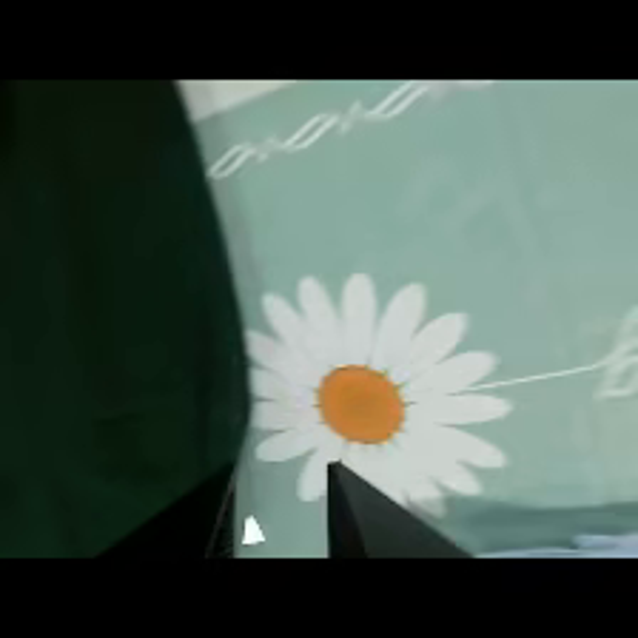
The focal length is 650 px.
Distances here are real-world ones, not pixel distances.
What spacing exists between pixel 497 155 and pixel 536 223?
30 mm

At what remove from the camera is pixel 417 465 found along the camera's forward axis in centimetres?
30.9

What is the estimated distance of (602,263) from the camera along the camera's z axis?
0.249m

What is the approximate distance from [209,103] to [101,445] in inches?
7.52

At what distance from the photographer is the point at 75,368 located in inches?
13.41

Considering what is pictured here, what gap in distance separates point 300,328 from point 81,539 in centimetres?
19.9

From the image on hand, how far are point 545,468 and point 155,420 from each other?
18.9 centimetres

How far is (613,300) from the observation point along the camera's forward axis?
0.832ft

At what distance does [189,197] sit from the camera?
286mm

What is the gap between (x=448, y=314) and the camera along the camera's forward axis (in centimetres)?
27.4

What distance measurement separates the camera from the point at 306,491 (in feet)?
1.098

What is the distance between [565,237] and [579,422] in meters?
0.081

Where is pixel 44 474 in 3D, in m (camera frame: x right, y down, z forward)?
(-0.135, 0.069, 0.378)

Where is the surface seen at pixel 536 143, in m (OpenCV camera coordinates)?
(0.095, -0.077, 0.239)

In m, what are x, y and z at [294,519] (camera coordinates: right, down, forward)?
(0.009, 0.088, 0.345)

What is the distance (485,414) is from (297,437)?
90mm

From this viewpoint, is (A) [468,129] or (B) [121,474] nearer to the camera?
(A) [468,129]

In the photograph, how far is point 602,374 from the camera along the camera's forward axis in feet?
0.873

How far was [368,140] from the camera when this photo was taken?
255 millimetres

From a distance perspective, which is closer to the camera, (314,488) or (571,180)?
(571,180)
